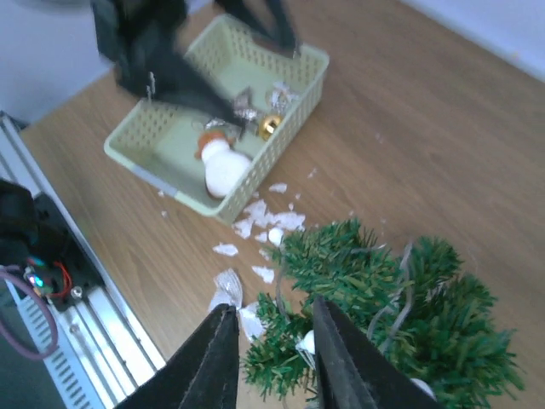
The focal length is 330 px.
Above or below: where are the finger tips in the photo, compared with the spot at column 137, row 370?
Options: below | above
above
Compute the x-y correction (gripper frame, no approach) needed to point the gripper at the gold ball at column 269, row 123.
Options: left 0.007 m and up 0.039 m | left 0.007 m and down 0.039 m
left 0.007 m and down 0.039 m
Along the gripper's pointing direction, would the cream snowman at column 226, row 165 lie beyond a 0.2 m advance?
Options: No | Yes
Yes
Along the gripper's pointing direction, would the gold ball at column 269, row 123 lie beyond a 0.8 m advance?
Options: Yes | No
No
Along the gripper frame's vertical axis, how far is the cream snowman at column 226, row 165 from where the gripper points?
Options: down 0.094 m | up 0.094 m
down 0.094 m
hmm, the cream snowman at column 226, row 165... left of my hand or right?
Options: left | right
left
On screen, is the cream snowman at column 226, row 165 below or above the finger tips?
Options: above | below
above
